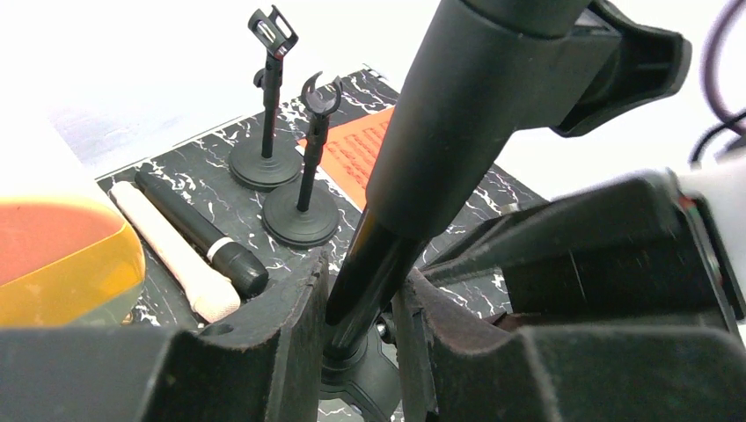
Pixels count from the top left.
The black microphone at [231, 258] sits 447 millimetres from the camera.
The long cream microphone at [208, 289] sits 411 millimetres from the camera.
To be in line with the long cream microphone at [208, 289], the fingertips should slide 168 millimetres left.
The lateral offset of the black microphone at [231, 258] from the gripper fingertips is 156 millimetres left.
